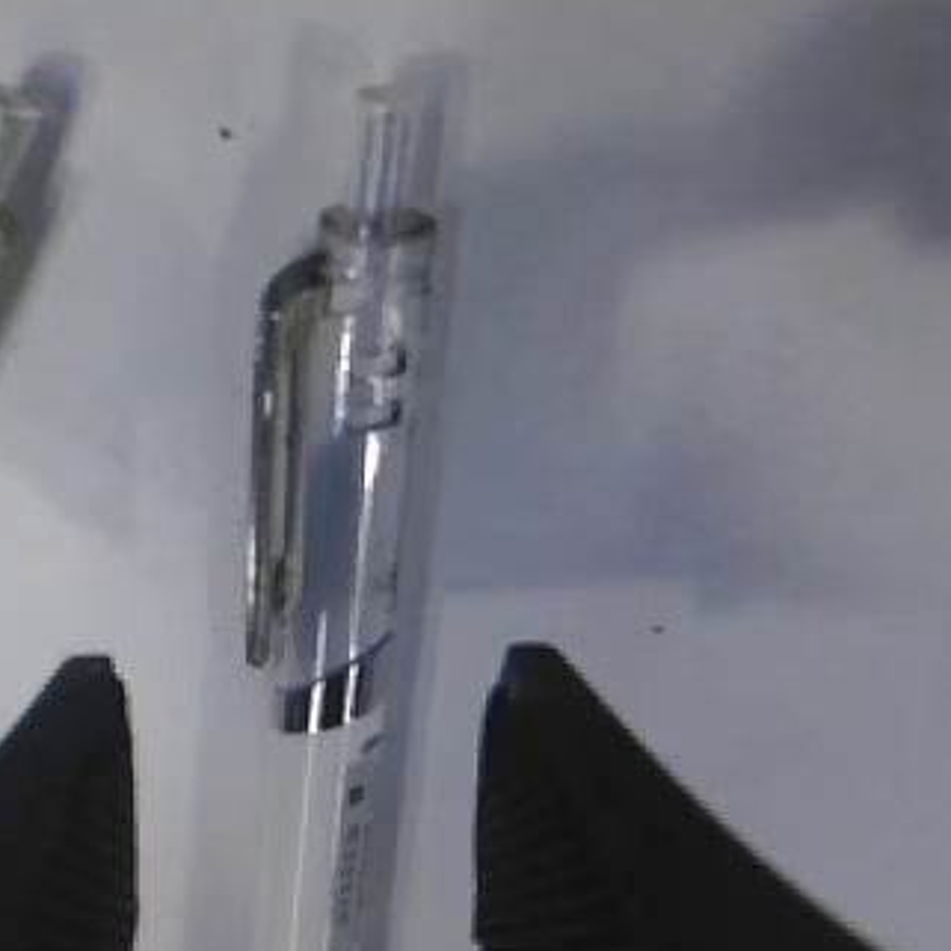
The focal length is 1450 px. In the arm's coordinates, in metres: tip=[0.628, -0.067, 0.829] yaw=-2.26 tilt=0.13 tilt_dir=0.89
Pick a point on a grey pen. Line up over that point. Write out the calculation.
Grey pen: at (339, 712)
Spot straight below the gripper: (315, 567)
Offset right in the image ≈ 0.002 m
Offset up in the image ≈ -0.015 m
Image right, in the arm's axes = (cos(yaw), sin(yaw)) = (cos(-2.26), sin(-2.26)) = (-0.636, -0.772)
Image up, in the arm's axes = (-sin(yaw), cos(yaw)) = (0.772, -0.636)
Move = offset right × image right + offset up × image up = 0.002 × (-0.636, -0.772) + (-0.015) × (0.772, -0.636) = (-0.013, 0.008) m
Goal = tip + move = (0.628, -0.067) + (-0.013, 0.008) = (0.615, -0.059) m
Distance to move = √((-0.013)² + 0.008²) = 0.015 m
Lined up to begin with (within 0.02 m)? 0.015 < 0.02, so yes
